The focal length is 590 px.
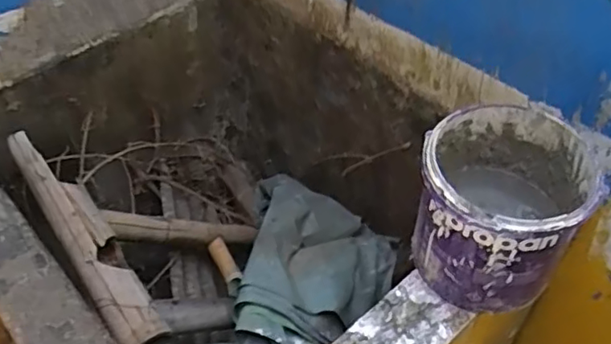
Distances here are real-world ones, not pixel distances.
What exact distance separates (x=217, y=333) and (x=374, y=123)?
51.4 centimetres

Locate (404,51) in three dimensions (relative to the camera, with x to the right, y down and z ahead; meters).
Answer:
(0.170, -0.205, 1.001)

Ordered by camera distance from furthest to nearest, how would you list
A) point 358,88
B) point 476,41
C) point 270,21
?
point 270,21 → point 358,88 → point 476,41

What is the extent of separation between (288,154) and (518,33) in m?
0.750

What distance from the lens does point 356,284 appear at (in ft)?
3.675

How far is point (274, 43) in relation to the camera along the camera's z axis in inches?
52.71

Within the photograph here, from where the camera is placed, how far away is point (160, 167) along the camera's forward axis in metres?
1.393

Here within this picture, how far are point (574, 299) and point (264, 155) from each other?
0.853m

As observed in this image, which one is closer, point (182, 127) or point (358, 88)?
point (358, 88)

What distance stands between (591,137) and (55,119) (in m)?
0.946

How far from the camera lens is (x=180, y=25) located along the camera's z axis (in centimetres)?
123.5

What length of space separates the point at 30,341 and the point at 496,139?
634mm

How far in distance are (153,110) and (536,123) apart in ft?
2.779

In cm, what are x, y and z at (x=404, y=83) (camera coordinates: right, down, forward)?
(17.7, -15.7, 104.8)

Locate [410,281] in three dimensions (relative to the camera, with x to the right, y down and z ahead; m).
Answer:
(0.135, 0.141, 0.755)

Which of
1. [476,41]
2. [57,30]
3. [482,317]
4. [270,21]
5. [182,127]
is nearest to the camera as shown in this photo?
[482,317]

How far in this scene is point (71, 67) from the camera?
1118 millimetres

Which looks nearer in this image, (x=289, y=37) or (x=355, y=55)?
(x=355, y=55)

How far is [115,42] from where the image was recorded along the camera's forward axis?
1.158 meters

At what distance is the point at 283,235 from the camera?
1.095m

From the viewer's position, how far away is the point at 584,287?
0.947 m

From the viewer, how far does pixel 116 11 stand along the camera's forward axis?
3.673 feet

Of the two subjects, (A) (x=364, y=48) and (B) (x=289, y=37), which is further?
(B) (x=289, y=37)
